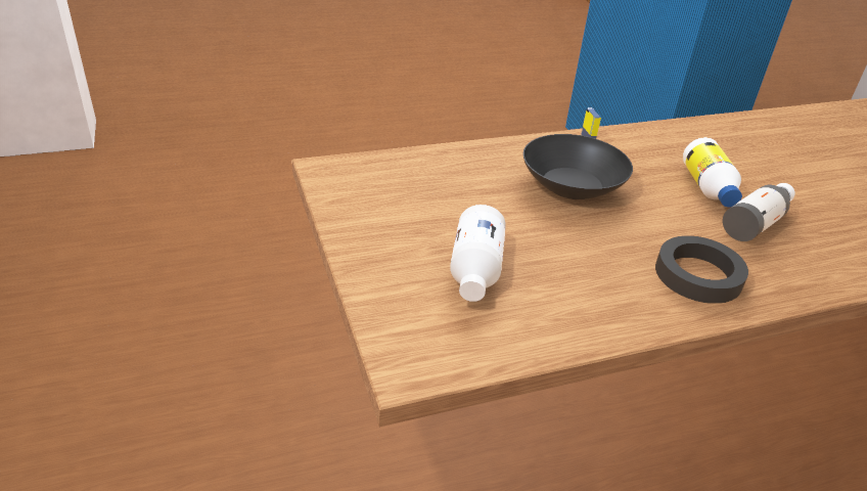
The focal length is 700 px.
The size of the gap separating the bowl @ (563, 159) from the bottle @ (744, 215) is 13.8 cm.
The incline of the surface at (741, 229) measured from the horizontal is 90 degrees.
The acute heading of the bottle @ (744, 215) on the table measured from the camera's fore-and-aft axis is 45 degrees.
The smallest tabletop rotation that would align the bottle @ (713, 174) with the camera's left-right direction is 88 degrees.
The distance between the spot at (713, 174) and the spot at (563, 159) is 22.1 cm.
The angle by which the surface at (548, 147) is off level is 51 degrees.
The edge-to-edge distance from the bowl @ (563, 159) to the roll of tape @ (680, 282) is 11.1 cm.
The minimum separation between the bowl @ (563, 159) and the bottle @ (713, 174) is 10.8 cm.
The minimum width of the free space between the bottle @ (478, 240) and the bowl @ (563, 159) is 12.3 cm.
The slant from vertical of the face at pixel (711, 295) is 0 degrees.
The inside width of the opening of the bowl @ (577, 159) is 16.0 cm.
